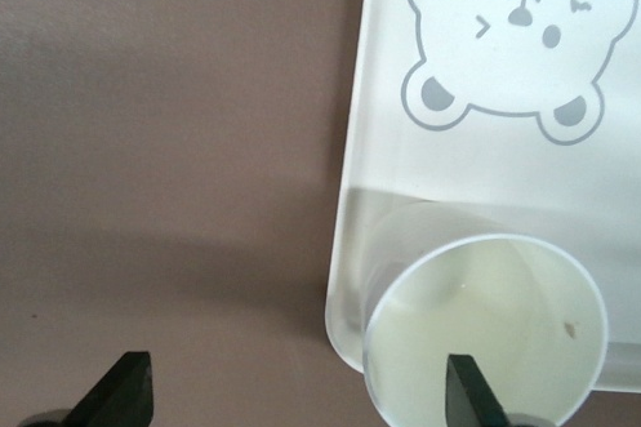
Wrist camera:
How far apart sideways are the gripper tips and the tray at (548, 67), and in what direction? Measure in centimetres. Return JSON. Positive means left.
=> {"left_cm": -10.6}
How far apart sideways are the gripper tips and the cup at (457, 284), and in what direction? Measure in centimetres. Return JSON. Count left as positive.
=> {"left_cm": -6.9}
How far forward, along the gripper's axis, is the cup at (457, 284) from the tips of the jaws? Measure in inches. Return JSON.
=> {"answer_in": 2.7}
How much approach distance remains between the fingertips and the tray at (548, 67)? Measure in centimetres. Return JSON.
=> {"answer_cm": 6.4}
